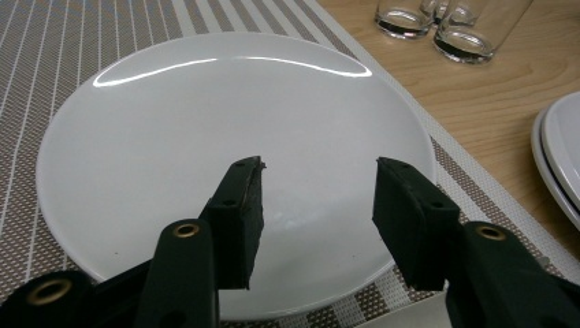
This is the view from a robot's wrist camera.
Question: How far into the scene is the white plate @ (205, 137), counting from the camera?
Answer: 0.170m

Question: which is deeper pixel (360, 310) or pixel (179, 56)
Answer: Pixel (179, 56)

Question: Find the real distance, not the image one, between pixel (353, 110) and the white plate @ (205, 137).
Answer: 0.097m

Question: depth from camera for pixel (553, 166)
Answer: 0.160m

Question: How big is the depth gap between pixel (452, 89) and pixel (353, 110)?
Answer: 0.042m

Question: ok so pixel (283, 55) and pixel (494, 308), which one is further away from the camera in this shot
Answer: Pixel (283, 55)

